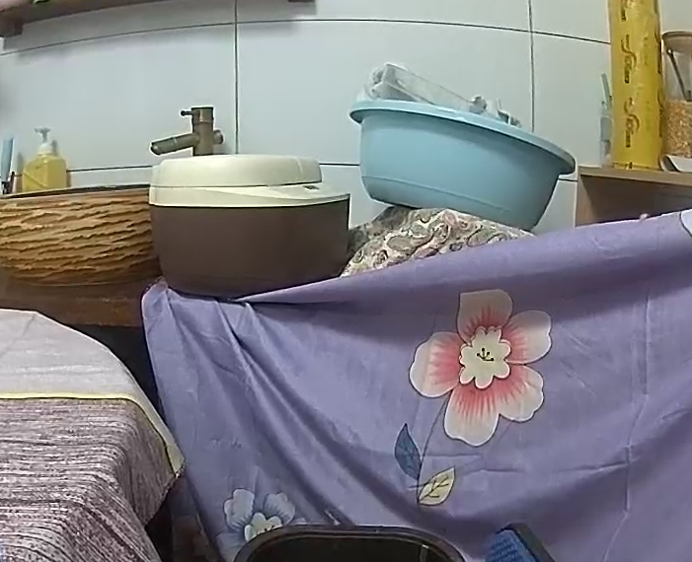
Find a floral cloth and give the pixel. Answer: (636, 410)
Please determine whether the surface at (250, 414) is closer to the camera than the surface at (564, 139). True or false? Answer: True.
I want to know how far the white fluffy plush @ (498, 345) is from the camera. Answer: There isn't a white fluffy plush in this view.
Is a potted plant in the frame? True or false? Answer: False.
